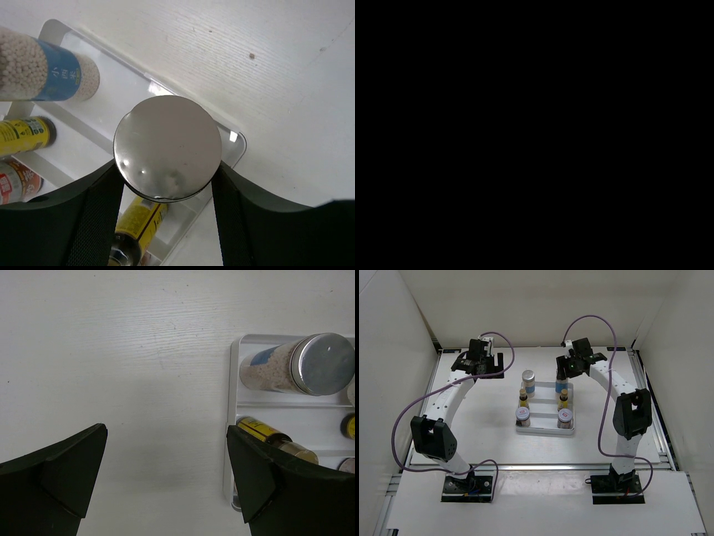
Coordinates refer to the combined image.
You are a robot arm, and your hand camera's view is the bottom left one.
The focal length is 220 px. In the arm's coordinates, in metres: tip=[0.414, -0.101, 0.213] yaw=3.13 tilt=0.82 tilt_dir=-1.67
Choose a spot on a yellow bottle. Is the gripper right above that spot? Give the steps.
Yellow bottle: pixel (266, 433)
Where the gripper would land: (160, 406)
Error right in the image ≈ 0.127 m
Error up in the image ≈ -0.027 m
Image right, in the arm's axes = (cos(yaw), sin(yaw)) = (cos(3.13), sin(3.13)) = (-1.000, 0.012)
Image up, in the arm's axes = (-sin(yaw), cos(yaw)) = (-0.012, -1.000)
Move = error right * image right + error up * image up = 0.127 * (-1.000, 0.012) + (-0.027) * (-0.012, -1.000) = (-0.127, 0.029) m
Goal = tip + move = (0.414, -0.101) + (-0.127, 0.029) = (0.287, -0.072) m
Distance to move = sqrt((-0.127)^2 + 0.029^2) = 0.130 m
Lined up (within 0.02 m)? 0.130 >= 0.02, so no
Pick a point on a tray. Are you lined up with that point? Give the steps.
Tray: pixel (233, 381)
Where the gripper would land: (160, 406)
Error right in the image ≈ 0.112 m
Error up in the image ≈ 0.040 m
Image right, in the arm's axes = (cos(yaw), sin(yaw)) = (cos(3.13), sin(3.13)) = (-1.000, 0.012)
Image up, in the arm's axes = (-sin(yaw), cos(yaw)) = (-0.012, -1.000)
Move = error right * image right + error up * image up = 0.112 * (-1.000, 0.012) + 0.040 * (-0.012, -1.000) = (-0.112, -0.039) m
Goal = tip + move = (0.414, -0.101) + (-0.112, -0.039) = (0.302, -0.140) m
Distance to move = sqrt((-0.112)^2 + (-0.039)^2) = 0.119 m
Lined up (within 0.02 m)? 0.119 >= 0.02, so no
